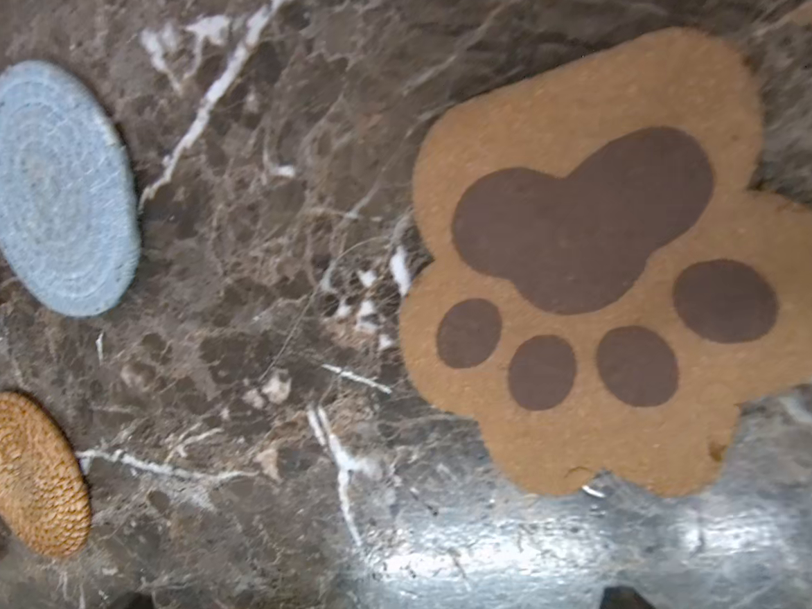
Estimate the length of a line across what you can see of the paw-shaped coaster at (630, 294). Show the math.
Physical size ≈ 12.2 cm
Edges: (536, 77), (690, 493)
Apparent size = √((690 − 536)² + (493 − 77)²) = 444 px
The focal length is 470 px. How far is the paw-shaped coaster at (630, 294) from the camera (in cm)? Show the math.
Distance from the camera = focal length × physical size ÷ apparent size = 470 × 12.2 ÷ 444 = 12.9 cm
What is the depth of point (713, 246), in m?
0.12
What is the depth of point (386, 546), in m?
0.20
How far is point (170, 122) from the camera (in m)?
0.19
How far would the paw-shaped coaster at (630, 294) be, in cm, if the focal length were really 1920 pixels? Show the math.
Distance from the camera = focal length × physical size ÷ apparent size = 1920 × 12.2 ÷ 444 = 52.8 cm
